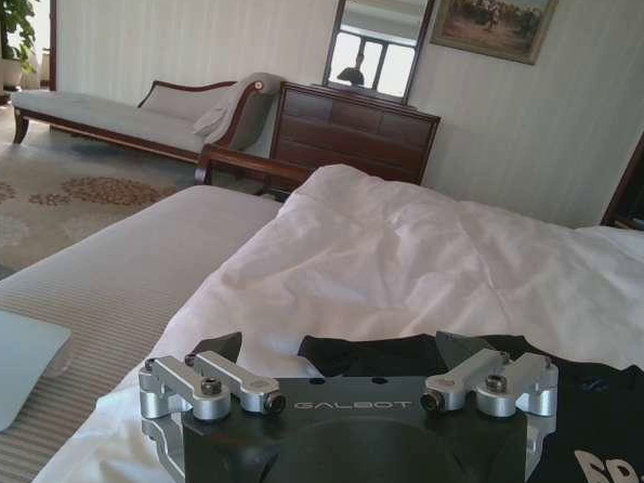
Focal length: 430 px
From the surface at <626, 357> to the surface at <344, 219> it is 0.60 meters.
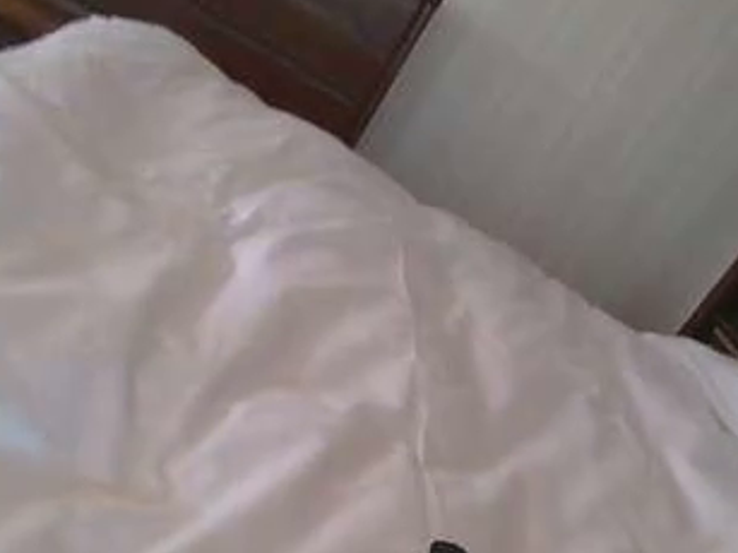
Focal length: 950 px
From the surface at <325, 121> to the surface at <573, 296> it is 1.58 meters.
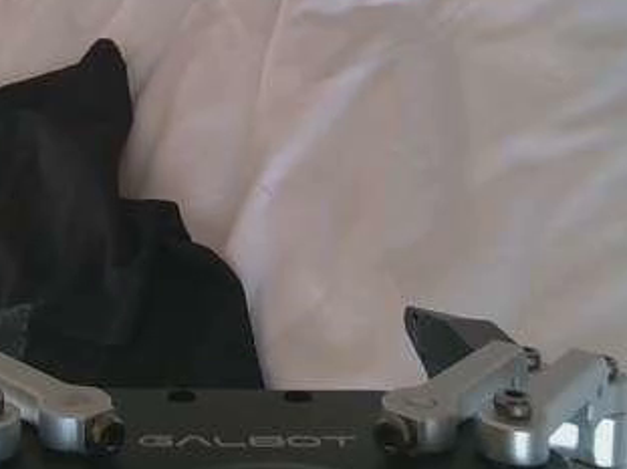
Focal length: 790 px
From the surface at <150, 53> to the surface at <226, 321> it is 0.29 meters.
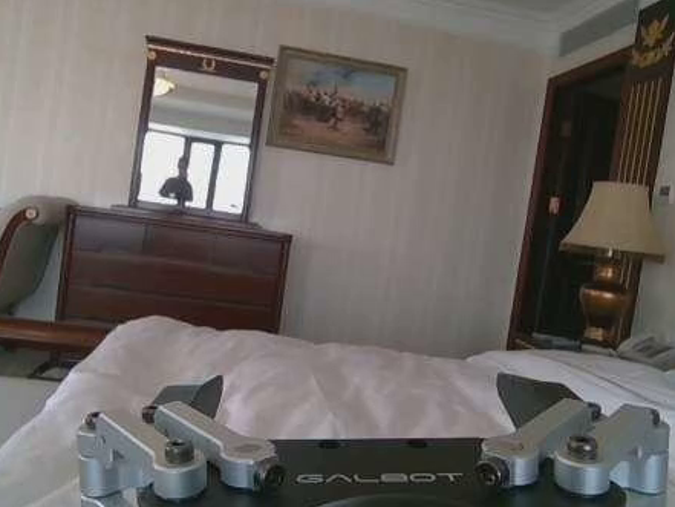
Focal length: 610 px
From the surface at <427, 369> to the surface at <511, 37> it is 3.02 meters.
